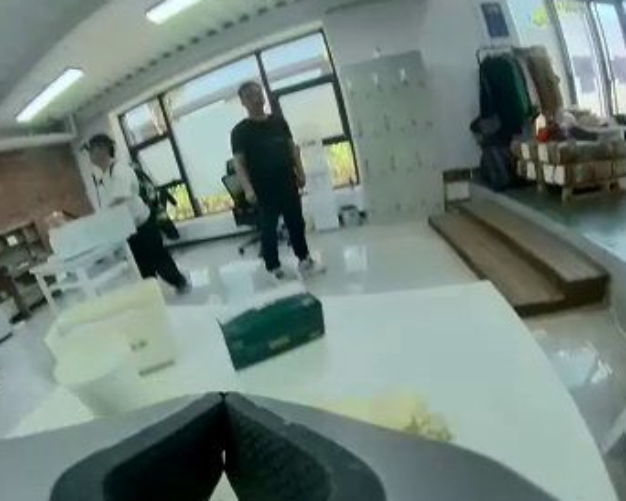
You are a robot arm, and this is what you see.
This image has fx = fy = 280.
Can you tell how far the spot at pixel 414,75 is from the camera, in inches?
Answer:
106.8
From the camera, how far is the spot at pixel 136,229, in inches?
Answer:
76.2
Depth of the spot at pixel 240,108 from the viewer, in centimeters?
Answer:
360.5
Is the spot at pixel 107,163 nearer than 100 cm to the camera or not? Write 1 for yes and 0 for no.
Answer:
0
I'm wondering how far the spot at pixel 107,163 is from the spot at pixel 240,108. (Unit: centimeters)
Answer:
238.0
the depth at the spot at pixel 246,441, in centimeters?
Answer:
7.6
